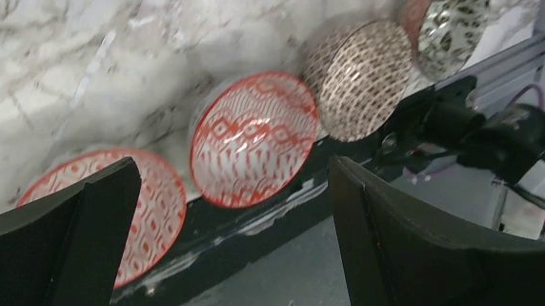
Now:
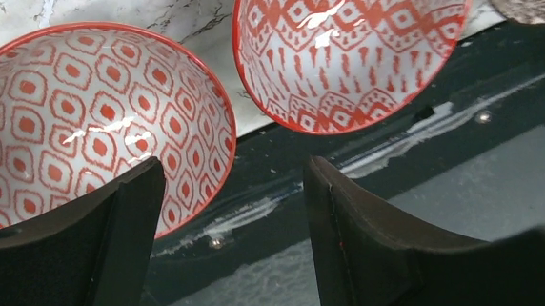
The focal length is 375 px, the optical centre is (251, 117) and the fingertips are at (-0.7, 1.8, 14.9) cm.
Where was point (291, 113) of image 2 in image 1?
[217, 194]
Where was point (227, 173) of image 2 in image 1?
[177, 234]
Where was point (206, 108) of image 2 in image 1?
[164, 191]
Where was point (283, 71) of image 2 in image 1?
[210, 166]
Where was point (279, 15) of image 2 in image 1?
[209, 131]
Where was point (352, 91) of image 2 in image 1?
[252, 178]
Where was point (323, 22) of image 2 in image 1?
[234, 135]
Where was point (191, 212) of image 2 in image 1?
[151, 262]
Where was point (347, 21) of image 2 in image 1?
[248, 134]
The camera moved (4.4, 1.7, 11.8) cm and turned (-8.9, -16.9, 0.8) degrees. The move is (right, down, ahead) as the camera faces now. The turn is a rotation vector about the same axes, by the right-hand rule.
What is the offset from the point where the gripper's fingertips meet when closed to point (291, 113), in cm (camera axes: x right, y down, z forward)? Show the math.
Same point in image 1: (217, 194)
Lens distortion: small
Corrected for the turn = (217, 194) rotated by (8.9, 16.9, -0.8) degrees = (329, 135)
Parallax in x = 329 − 291 = 38 px
Pixels from centre = 329 − 251 = 78 px
Depth = (focal length × move right − pixels from centre × move ahead) ÷ parallax = (375 × 4.4 − 78 × 11.8) ÷ 38 = (1650 − 920.4) ÷ 38 = 729.6 ÷ 38 = 19.2 cm
Right of the camera = (x − centre x) × depth ÷ focal length = (291 − 251) × 19.2 ÷ 375 = 2.0 cm
Down from the camera = (y − centre y) × depth ÷ focal length = (113 − 117) × 19.2 ÷ 375 = -0.2 cm
Offset = (right, down, depth) − fingertips = (2.0, -0.2, 19.2) − (-0.7, 1.8, 14.9) = (2.7, -2.0, 4.3) cm
Between the fingers? no
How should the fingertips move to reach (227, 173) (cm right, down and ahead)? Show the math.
Same point in image 1: (177, 234)
Lens distortion: small
Corrected for the turn = (177, 234) rotated by (8.9, 16.9, -0.8) degrees = (291, 171)
Parallax in x = 291 − 227 = 64 px
Pixels from centre = 291 − 251 = 40 px
Depth = (focal length × move right − pixels from centre × move ahead) ÷ parallax = (375 × 4.4 − 40 × 11.8) ÷ 64 = (1650 − 472) ÷ 64 = 1178 ÷ 64 = 18.4 cm
Right of the camera = (x − centre x) × depth ÷ focal length = (227 − 251) × 18.4 ÷ 375 = -1.2 cm
Down from the camera = (y − centre y) × depth ÷ focal length = (173 − 117) × 18.4 ÷ 375 = 2.7 cm
Offset = (right, down, depth) − fingertips = (-1.2, 2.7, 18.4) − (-0.7, 1.8, 14.9) = (-0.5, 0.9, 3.5) cm
Between the fingers? no
